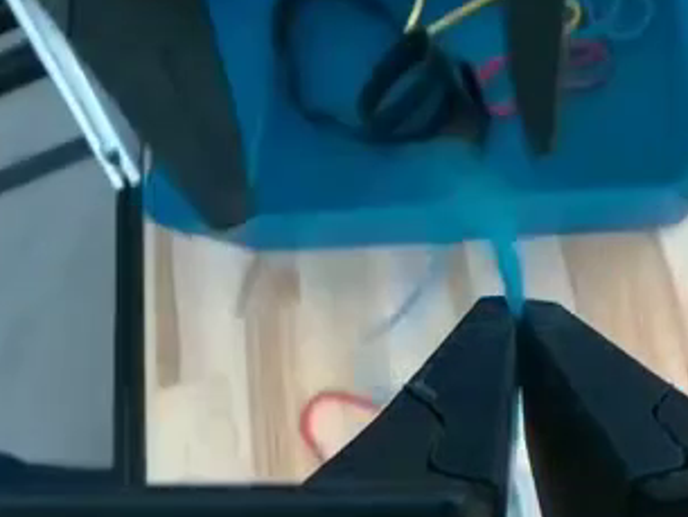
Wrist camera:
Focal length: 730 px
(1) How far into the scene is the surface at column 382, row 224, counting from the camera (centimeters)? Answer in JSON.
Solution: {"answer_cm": 32.1}
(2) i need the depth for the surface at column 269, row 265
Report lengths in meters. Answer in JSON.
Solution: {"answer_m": 0.395}
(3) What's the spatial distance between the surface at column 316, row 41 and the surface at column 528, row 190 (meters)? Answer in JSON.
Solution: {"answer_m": 0.163}
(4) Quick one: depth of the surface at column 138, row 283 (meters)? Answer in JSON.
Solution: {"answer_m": 0.436}
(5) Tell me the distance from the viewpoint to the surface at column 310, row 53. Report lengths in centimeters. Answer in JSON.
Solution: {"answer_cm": 42.2}
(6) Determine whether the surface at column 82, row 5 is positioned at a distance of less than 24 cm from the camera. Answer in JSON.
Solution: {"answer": true}
